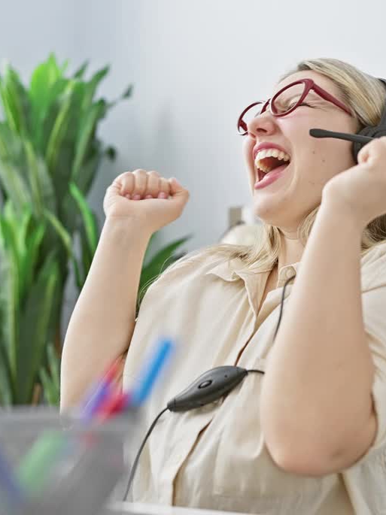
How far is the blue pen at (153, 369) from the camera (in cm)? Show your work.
Opposite edges: (170, 338), (129, 408)
Actual size across the view ≈ 4.1 cm
Apparent size = √((170 − 129)² + (408 − 338)²) = 81 px
Focal length ≈ 810 px
Depth = focal length × actual size ÷ apparent size = 810 × 4.1 ÷ 81 = 41.0 cm
